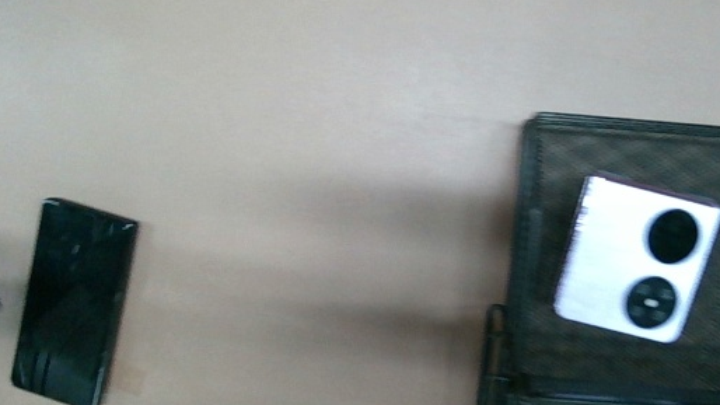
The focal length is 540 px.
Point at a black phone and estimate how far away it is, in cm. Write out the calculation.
Pixel: (73, 301)
Endpoints: (26, 295), (120, 313)
Apparent size = √((120 - 26)² + (313 - 295)²) = 96 px
Physical size ≈ 7.4 cm
Depth = focal length × physical size / apparent size = 540 × 7.4 / 96 = 41.6 cm
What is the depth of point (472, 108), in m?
0.38
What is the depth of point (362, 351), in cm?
41.6
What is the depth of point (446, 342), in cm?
41.1
